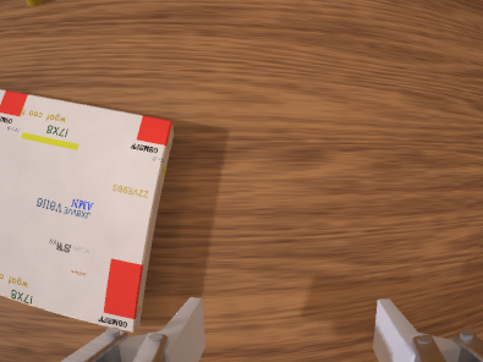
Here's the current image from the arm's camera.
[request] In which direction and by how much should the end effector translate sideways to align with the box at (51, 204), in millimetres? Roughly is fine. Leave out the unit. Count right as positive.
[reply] -118
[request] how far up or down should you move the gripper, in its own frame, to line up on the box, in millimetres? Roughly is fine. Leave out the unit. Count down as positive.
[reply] -46
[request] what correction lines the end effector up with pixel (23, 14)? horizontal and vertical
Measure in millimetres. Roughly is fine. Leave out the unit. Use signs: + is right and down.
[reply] [-191, -174]
